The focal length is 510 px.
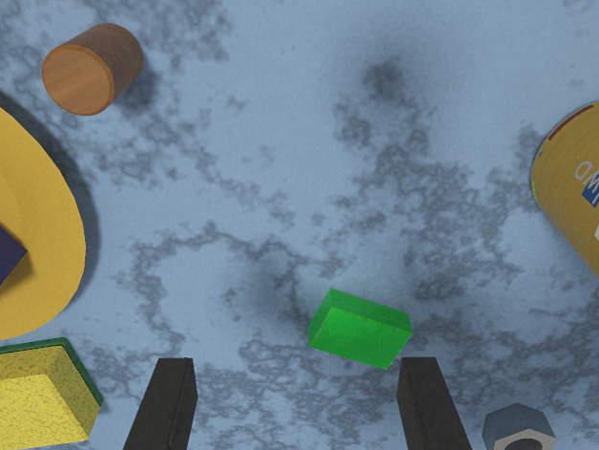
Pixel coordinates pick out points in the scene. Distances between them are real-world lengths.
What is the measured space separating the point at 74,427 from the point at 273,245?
16.3cm

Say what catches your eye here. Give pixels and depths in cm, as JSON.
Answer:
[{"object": "nut", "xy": [514, 428], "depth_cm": 32.2}, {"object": "block", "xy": [359, 330], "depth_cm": 27.4}, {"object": "cylinder", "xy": [92, 69], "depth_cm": 17.7}, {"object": "sponge", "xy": [22, 397], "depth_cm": 28.2}]

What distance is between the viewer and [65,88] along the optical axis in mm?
181

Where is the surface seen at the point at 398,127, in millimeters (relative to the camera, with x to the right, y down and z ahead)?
(46, -45, 234)

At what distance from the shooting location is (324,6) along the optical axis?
207mm

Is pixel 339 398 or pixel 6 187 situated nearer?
pixel 6 187

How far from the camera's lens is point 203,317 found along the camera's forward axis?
0.29 m

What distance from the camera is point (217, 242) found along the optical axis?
0.27m

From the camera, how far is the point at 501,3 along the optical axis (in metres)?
0.21

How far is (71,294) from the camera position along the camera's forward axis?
0.26 meters

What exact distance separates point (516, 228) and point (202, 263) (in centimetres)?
16.7

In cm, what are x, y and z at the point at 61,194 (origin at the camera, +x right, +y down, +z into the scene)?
(-11.0, -1.4, 23.4)

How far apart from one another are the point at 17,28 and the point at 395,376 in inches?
10.81

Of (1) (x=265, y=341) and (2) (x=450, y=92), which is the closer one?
(2) (x=450, y=92)

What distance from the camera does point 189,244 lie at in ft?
0.88

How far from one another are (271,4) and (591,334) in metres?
0.26

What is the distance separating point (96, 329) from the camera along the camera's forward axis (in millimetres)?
298
